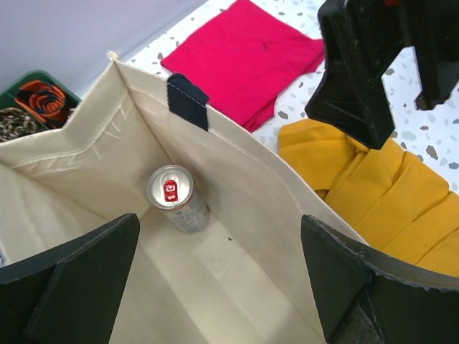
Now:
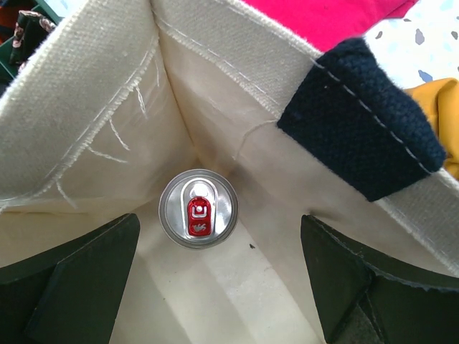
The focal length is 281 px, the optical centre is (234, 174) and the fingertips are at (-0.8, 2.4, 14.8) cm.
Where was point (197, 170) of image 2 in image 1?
[169, 166]
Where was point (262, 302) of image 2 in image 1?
[243, 280]
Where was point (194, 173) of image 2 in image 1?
[167, 167]
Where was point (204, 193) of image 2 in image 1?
[173, 177]
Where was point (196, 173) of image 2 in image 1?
[168, 167]
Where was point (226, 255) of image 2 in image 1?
[210, 247]
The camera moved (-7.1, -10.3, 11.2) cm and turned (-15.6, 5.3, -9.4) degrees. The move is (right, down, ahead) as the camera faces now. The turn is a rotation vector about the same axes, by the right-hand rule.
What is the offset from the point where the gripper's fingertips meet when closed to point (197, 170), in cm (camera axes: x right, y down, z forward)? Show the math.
In image 1: (169, 166)
Lens distortion: small
Without the rotation = (169, 166) rotated by (15.6, -5.3, 9.4) degrees = (146, 72)
Disparity in y = 72 - 170 = -98 px
Pixels from centre = 72 - 174 = -102 px
Depth = (focal length * move down - pixels from centre * move ahead) / disparity = (281 * (-10.3) - (-102) * 11.2) / (-98) = (-2894.3 - (-1142.4)) / (-98) = -1751.9 / (-98) = 17.9 cm
Right of the camera = (x - centre x) * depth / focal length = (197 - 234) * 17.9 / 281 = -2.4 cm
Down from the camera = (y - centre y) * depth / focal length = (170 - 174) * 17.9 / 281 = -0.3 cm
Offset = (right, down, depth) - fingertips = (-2.4, -0.3, 17.9) - (-0.8, 2.4, 14.8) = (-1.6, -2.7, 3.1) cm
Between the fingers? no
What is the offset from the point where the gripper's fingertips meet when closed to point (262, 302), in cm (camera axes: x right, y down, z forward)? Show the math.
In image 1: (243, 280)
Lens distortion: small
Without the rotation = (243, 280) rotated by (15.6, -5.3, 9.4) degrees = (207, 197)
Disparity in y = 197 - 302 = -105 px
Pixels from centre = 197 - 174 = 23 px
Depth = (focal length * move down - pixels from centre * move ahead) / disparity = (281 * (-10.3) - 23 * 11.2) / (-105) = (-2894.3 - 257.6) / (-105) = -3151.9 / (-105) = 30.0 cm
Right of the camera ≈ 3.0 cm
Down from the camera ≈ 13.9 cm
Offset = (right, down, depth) - fingertips = (3.0, 13.9, 30.0) - (-0.8, 2.4, 14.8) = (3.8, 11.5, 15.2) cm
Between the fingers? no
